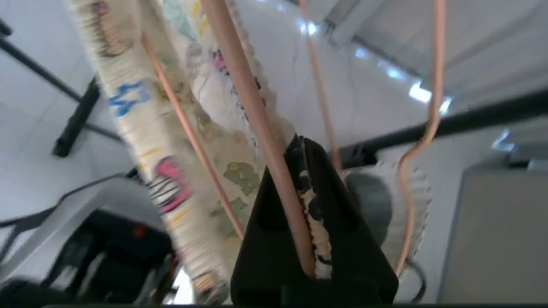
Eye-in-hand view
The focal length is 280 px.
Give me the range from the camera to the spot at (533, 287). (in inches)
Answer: 37.1
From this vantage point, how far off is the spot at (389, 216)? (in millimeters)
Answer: 886
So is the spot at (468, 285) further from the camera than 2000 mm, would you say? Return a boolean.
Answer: false
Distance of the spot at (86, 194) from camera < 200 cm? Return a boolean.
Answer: true
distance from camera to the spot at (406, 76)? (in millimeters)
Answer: 1297
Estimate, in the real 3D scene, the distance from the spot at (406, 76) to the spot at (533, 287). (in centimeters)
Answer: 93.7
